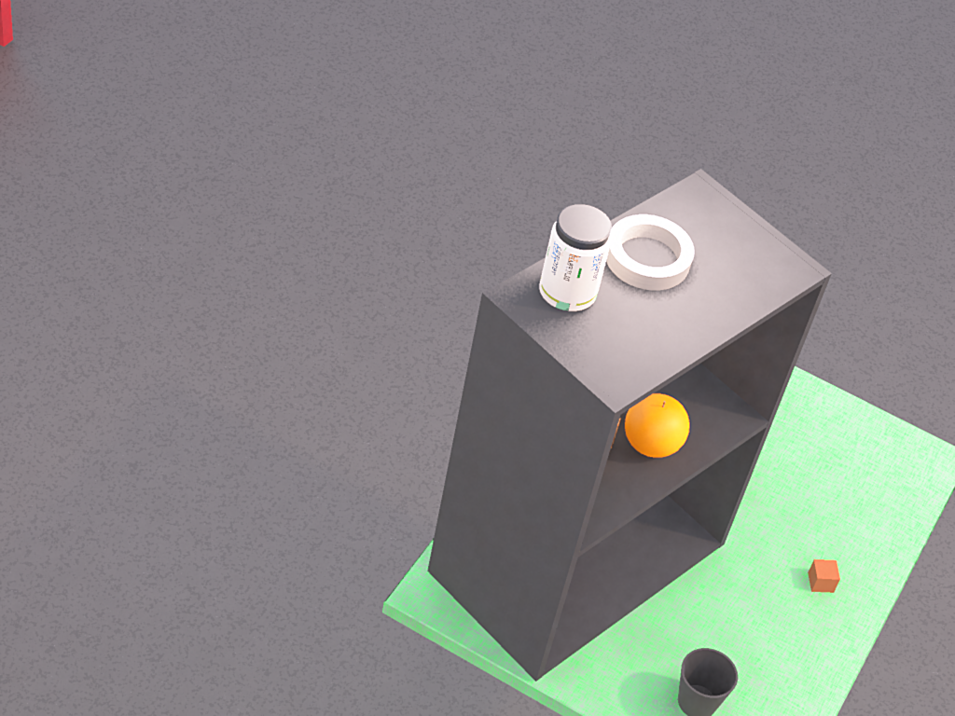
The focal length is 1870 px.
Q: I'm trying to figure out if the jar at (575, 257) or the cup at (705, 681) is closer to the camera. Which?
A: jar
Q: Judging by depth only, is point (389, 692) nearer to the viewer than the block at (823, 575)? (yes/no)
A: no
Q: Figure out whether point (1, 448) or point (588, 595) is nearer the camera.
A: point (588, 595)
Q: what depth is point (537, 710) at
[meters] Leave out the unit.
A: 3.58
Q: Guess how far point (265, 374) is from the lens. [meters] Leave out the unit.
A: 4.05
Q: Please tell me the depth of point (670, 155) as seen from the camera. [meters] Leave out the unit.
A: 4.70
